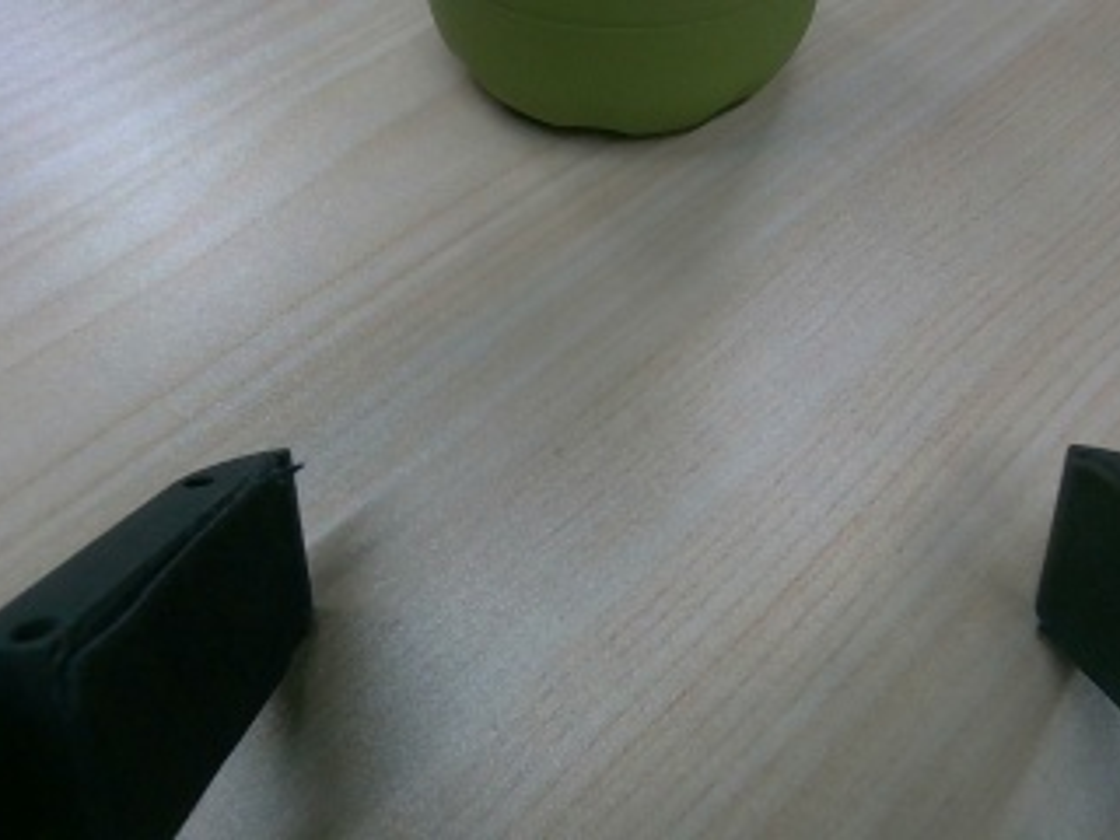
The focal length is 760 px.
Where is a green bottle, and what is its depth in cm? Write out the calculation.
Location: (614, 64)
Edges: (470, 68), (778, 68)
Span in pixels = 778 - 470 = 308 px
Physical span ≈ 5.2 cm
Distance = focal length * physical span / span in pixels = 760 * 5.2 / 308 = 12.8 cm
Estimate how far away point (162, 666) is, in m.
0.060
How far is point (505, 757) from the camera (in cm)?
8.9
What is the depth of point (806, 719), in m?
0.091
